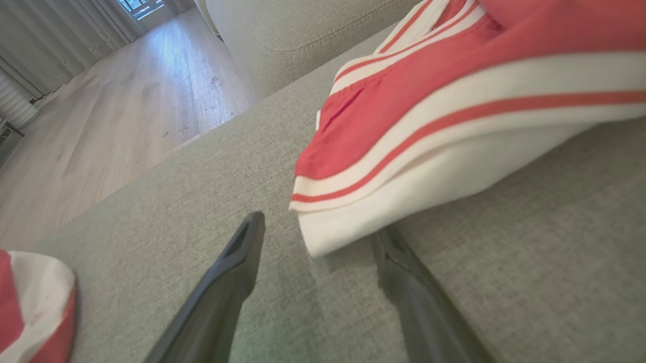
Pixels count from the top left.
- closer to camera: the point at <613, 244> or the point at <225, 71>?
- The point at <613, 244>.
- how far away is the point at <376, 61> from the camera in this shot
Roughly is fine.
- About 144 mm.
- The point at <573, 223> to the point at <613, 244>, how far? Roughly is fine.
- About 10 mm.
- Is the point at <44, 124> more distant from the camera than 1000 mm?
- Yep.
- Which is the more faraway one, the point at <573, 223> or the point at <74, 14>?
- The point at <74, 14>.
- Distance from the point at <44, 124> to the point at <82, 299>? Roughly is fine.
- About 2671 mm.
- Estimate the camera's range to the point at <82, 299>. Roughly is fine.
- About 129 mm.
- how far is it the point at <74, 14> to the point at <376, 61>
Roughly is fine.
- About 3623 mm.
